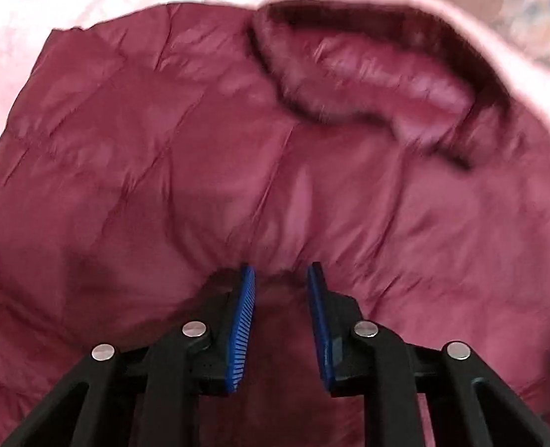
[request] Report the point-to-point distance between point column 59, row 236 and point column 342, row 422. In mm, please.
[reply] 149
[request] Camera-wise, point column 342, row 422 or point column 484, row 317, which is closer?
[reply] point column 342, row 422
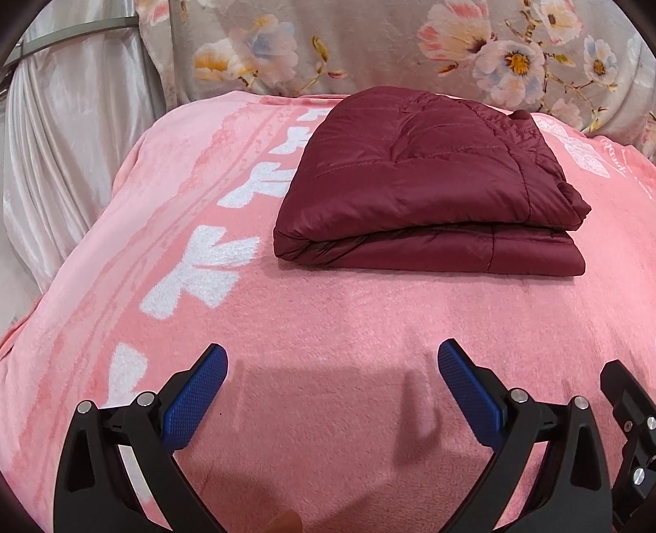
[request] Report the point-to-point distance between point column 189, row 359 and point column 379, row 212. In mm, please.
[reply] 153
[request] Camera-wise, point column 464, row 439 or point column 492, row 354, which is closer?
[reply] point column 464, row 439
